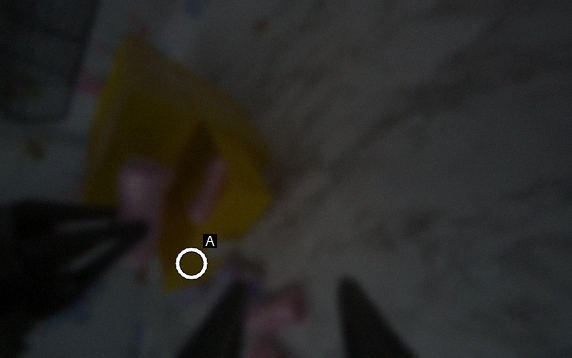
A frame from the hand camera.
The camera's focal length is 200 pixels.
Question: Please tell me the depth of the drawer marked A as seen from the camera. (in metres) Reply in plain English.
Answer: The drawer marked A is at a depth of 0.259 m.

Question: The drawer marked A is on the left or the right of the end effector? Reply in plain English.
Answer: The drawer marked A is positioned to the gripper's left.

